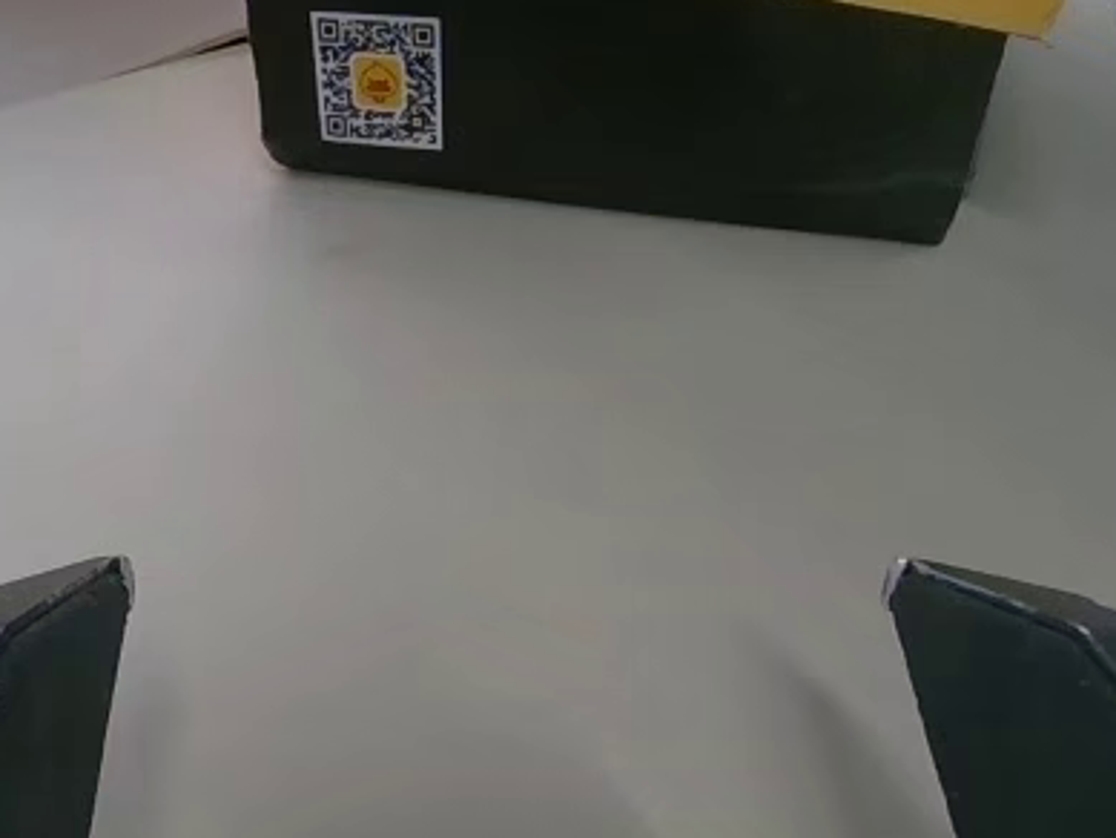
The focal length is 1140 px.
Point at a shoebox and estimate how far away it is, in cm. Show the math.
Pixel: (747, 35)
Edges: (253, 47), (1005, 47)
Apparent size = 1005 - 253 = 752 px
True size ~ 13.0 cm
Depth = focal length * true size / apparent size = 1140 * 13.0 / 752 = 19.7 cm
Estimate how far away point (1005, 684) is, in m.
0.085
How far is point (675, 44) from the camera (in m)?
0.193
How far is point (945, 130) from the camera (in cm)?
19.2
